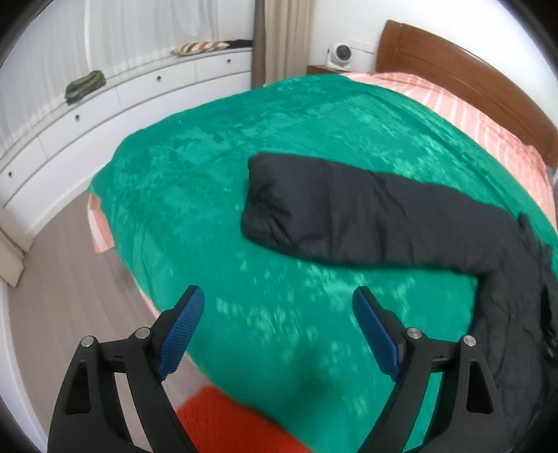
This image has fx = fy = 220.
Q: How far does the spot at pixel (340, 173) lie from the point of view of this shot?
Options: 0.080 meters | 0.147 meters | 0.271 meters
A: 0.271 meters
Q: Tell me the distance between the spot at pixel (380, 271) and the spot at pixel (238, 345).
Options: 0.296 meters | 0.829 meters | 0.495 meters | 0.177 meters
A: 0.177 meters
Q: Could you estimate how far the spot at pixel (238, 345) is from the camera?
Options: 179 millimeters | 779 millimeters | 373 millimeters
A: 179 millimeters
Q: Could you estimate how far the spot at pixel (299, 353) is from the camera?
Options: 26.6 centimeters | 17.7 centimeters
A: 17.7 centimeters
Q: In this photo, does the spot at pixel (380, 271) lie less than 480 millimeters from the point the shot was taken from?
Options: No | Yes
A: Yes
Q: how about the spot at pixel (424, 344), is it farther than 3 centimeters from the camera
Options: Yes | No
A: Yes
